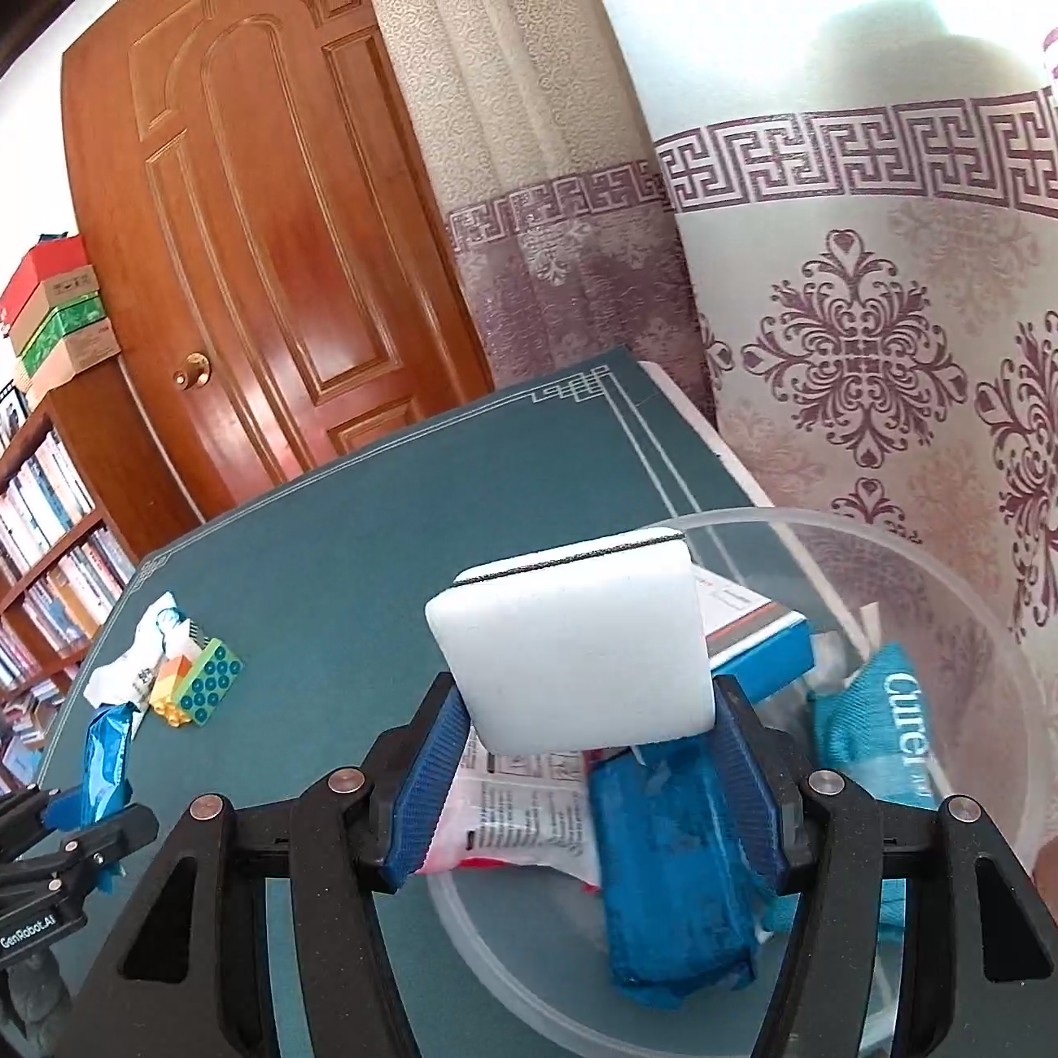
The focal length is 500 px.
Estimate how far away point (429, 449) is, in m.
0.47
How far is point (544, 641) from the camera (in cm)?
10.3
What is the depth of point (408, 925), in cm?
14.9
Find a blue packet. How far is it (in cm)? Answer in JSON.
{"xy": [679, 898], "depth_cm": 11.5}
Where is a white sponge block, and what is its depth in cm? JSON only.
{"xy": [580, 644], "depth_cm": 10.2}
